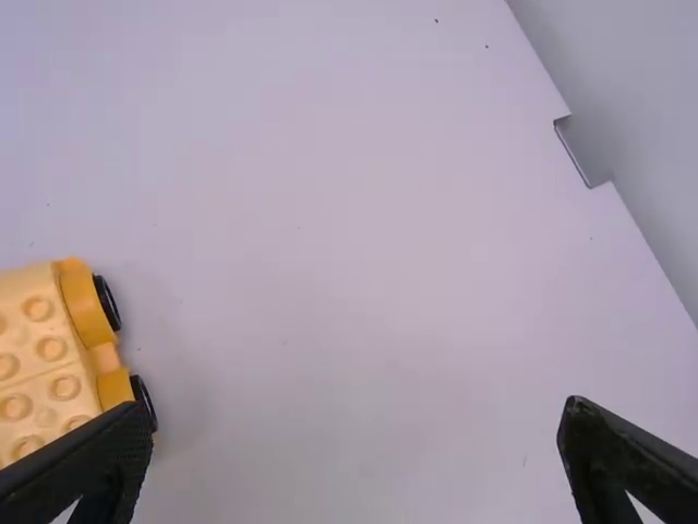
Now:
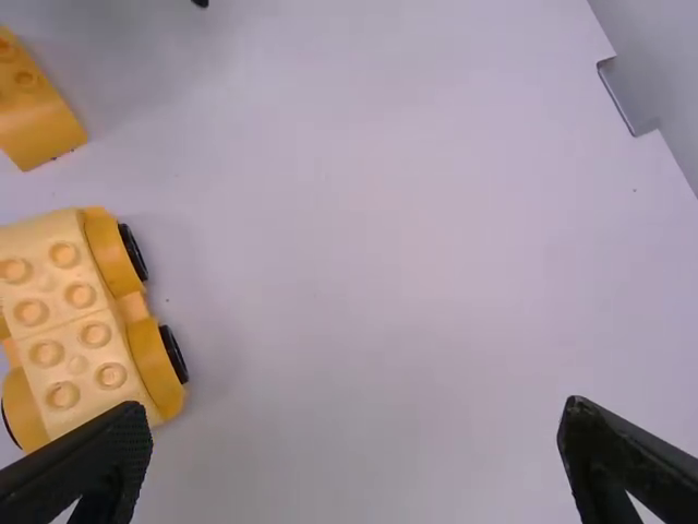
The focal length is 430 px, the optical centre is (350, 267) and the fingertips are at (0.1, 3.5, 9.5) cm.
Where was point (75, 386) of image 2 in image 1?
[42, 440]
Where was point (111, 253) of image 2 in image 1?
[85, 305]
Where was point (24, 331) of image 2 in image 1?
out of view
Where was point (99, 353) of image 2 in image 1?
[68, 406]
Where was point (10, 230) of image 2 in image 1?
out of view
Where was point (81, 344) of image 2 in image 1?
[50, 397]
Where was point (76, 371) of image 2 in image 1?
[44, 424]
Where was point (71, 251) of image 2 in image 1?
[45, 305]
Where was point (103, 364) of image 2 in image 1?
[71, 417]
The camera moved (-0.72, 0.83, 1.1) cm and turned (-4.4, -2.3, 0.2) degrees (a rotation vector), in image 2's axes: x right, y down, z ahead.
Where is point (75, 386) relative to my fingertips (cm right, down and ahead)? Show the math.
In image 1: (42, 440)
Lens distortion: small
With the camera's turn undone = (42, 440) rotated by (4.4, 2.3, -0.2) degrees = (76, 400)
Disparity in y = 400 - 386 = 14 px
Pixels from centre = 400 - 267 = 133 px
Depth = (focal length × move down - pixels from centre × move ahead) / disparity = (430 × 0.83 - 133 × 1.1) / 14 = (356.9 - 146.3) / 14 = 210.6 / 14 = 15.0 cm
Right of the camera ≈ -9.7 cm
Down from the camera ≈ 4.3 cm
From the fingertips = (right, down, depth) - fingertips = (-9.7, 4.3, 15.0) - (0.1, 3.5, 9.5) = (-9.8, 0.8, 5.5) cm
Between the fingers? no
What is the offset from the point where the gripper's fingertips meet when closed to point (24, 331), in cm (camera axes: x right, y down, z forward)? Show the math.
In image 1: out of view, so can't triangulate
Depth by eye ≈ 14.8 cm
Right of the camera ≈ -11.4 cm
Down from the camera ≈ 2.2 cm
From the fingertips = (right, down, depth) - fingertips = (-11.4, 2.2, 14.8) - (0.1, 3.5, 9.5) = (-11.5, -1.3, 5.3) cm
Between the fingers? no
